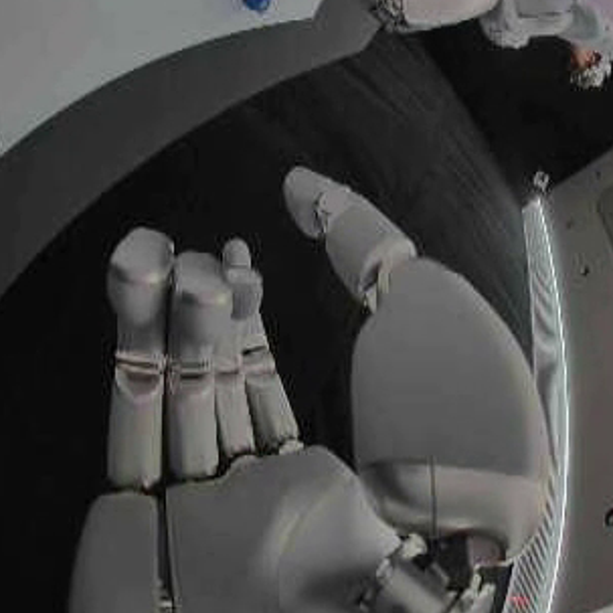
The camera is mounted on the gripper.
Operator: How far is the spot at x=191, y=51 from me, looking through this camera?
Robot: 20.5 cm
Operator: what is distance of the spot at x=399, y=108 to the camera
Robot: 135.1 cm
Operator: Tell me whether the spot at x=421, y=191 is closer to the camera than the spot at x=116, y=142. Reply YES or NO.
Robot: NO
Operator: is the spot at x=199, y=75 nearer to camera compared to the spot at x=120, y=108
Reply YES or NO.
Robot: NO
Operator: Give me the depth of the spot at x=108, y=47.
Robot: 12.2 cm
